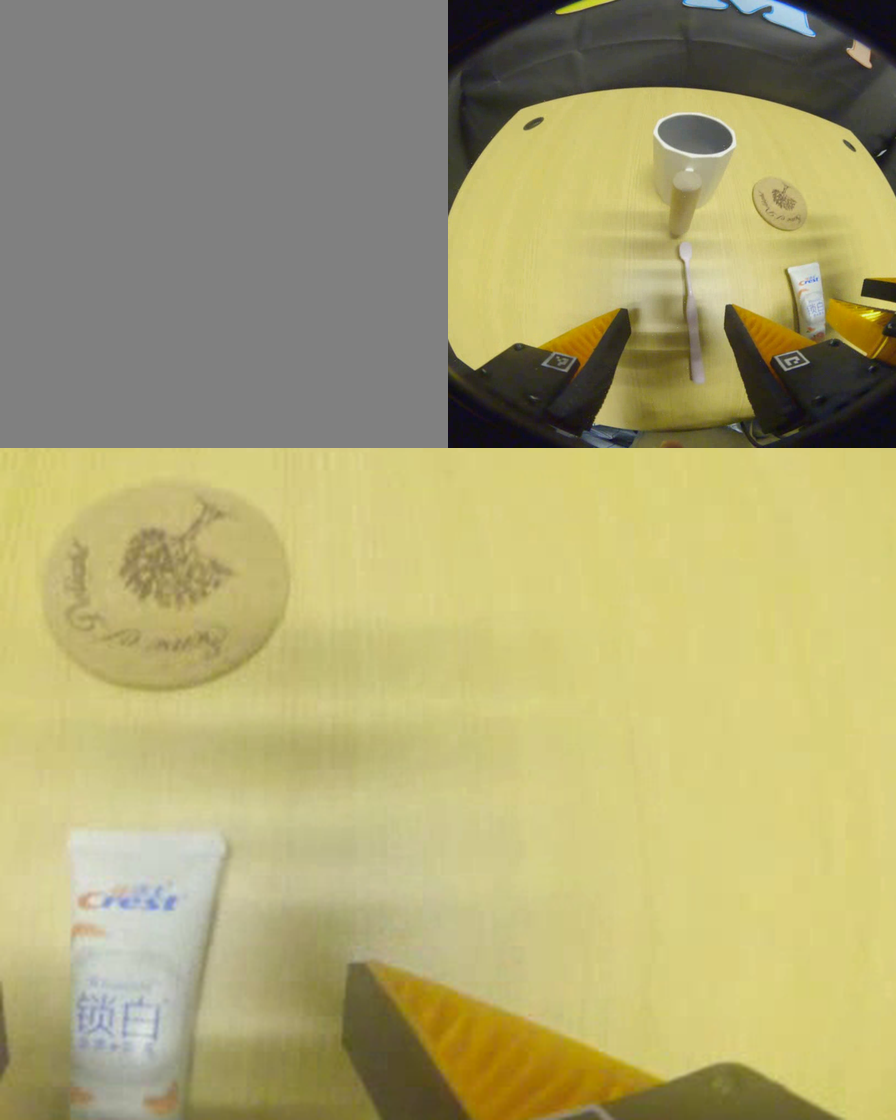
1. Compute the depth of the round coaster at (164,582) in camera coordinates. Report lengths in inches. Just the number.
10.0
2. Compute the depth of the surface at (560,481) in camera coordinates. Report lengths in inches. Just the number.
12.1
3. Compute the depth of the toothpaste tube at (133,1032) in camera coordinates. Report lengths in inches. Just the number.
7.6
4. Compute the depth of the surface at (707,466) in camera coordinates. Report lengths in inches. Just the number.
12.9
